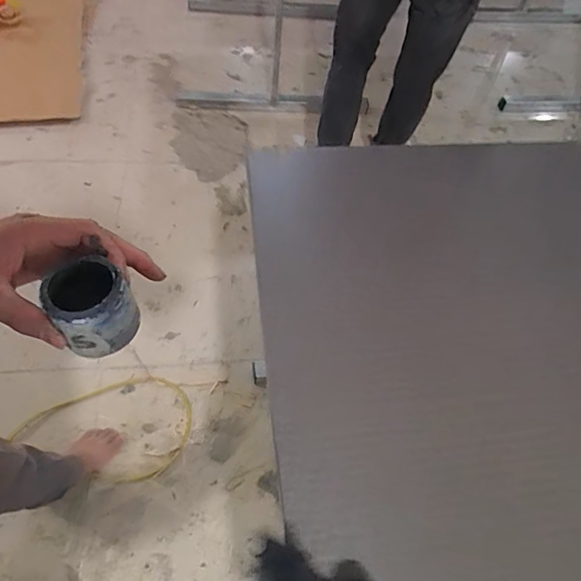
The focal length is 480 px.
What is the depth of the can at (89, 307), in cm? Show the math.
Edges: (63, 264), (120, 350)
Actual size ≈ 7.4 cm
Size in the image = √((120 − 63)² + (350 − 264)²) = 103 px
Distance from the camera = focal length × actual size ÷ size in the image = 480 × 7.4 ÷ 103 = 34.5 cm
